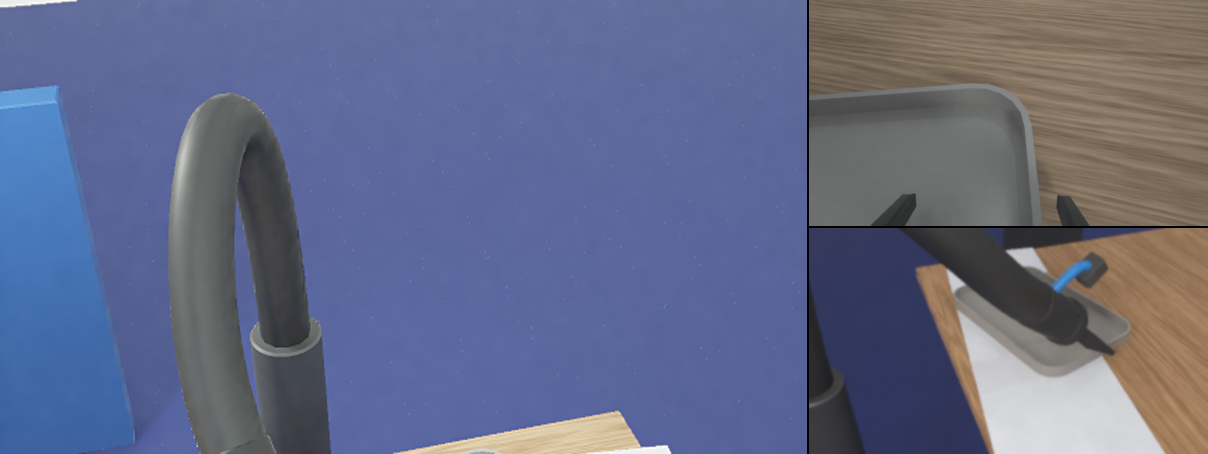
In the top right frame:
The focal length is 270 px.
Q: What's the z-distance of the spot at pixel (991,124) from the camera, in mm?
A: Around 182 mm.
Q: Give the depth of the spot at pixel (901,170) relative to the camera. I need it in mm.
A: Roughly 167 mm.
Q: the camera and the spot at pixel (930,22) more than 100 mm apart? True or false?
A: True
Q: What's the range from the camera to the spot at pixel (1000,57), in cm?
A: The spot at pixel (1000,57) sits about 22.9 cm away.
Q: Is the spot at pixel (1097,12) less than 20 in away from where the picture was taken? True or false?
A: True
